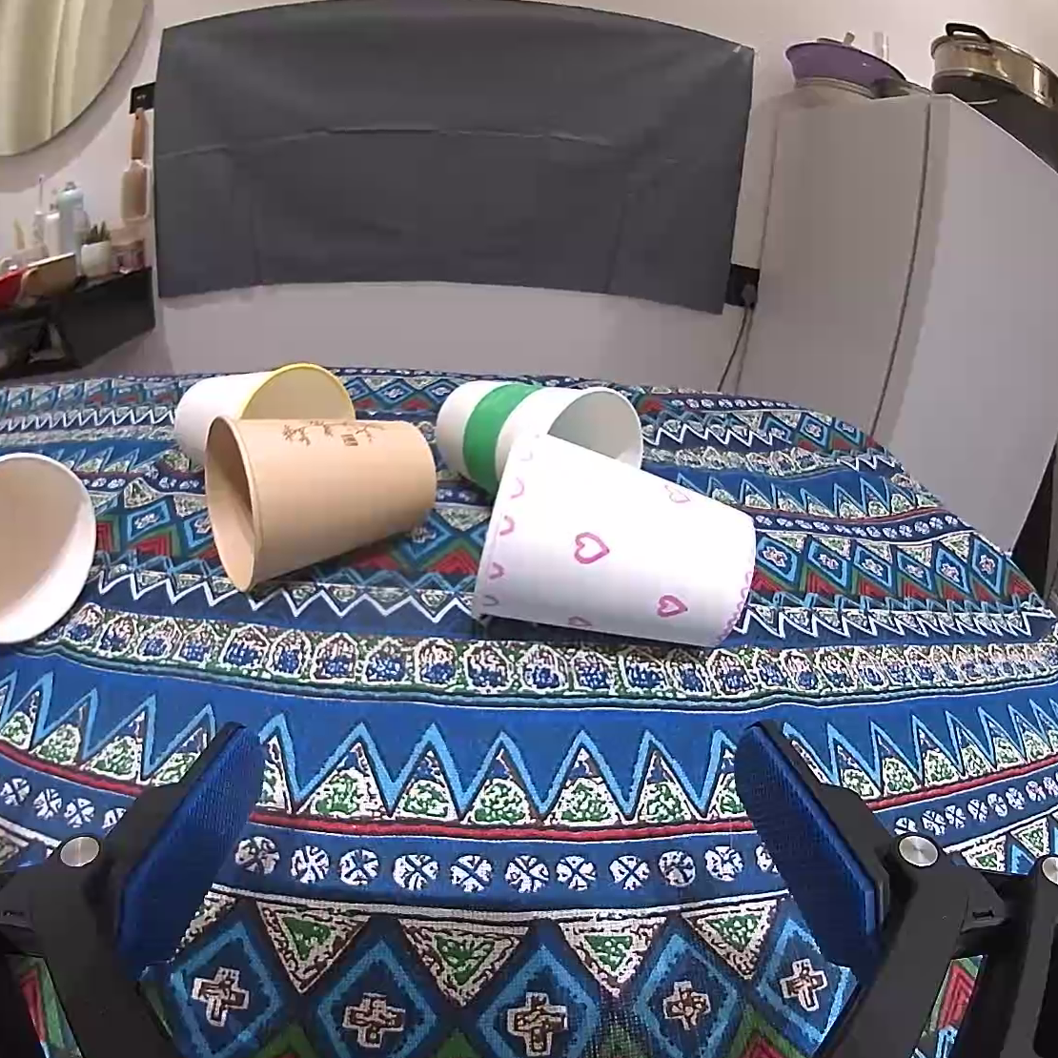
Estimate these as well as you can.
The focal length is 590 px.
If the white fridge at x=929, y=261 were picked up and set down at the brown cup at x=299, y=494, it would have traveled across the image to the left.
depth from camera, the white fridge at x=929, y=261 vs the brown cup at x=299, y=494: farther
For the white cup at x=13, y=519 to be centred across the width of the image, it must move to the right.
